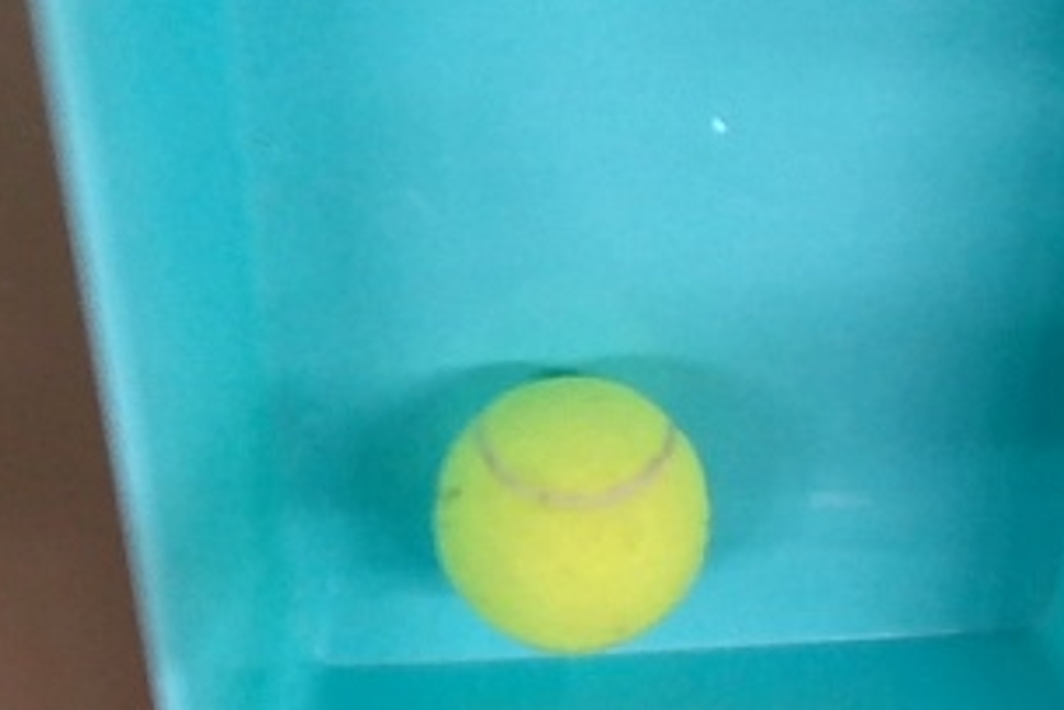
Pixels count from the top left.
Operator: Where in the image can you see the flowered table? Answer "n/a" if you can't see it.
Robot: n/a
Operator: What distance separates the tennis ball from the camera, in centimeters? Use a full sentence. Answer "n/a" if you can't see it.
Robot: Along the camera's viewing axis, the tennis ball is 29.3 centimeters out.
